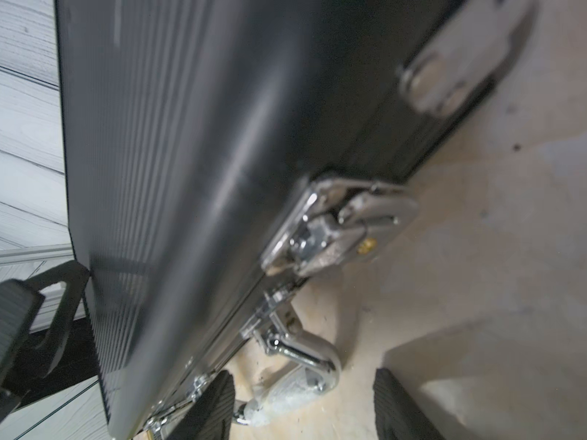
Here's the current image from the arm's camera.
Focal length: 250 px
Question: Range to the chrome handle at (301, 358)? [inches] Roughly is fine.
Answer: about 4 inches

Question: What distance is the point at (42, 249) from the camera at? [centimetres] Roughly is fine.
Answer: about 71 centimetres

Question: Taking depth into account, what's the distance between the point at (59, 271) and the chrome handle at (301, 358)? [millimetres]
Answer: about 177 millimetres

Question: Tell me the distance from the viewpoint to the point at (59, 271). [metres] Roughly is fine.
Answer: about 0.17 metres

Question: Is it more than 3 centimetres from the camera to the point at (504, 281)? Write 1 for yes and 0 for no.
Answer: 1

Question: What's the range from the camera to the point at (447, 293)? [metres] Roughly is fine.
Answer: about 0.07 metres

